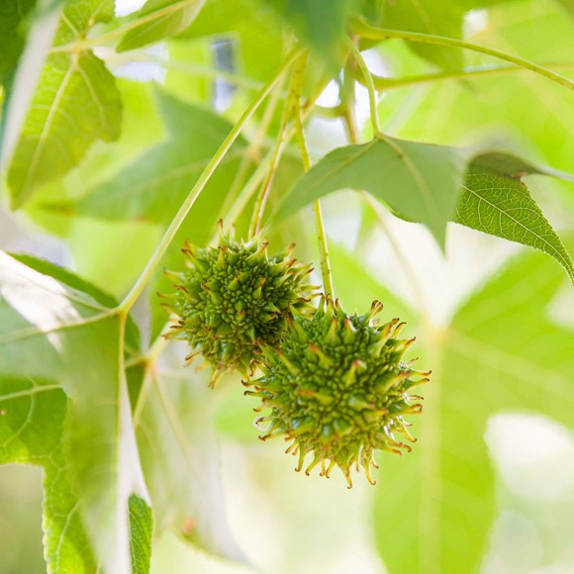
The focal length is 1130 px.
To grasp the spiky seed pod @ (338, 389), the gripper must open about 1.3 inches.
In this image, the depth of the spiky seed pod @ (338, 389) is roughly 8.2 inches.
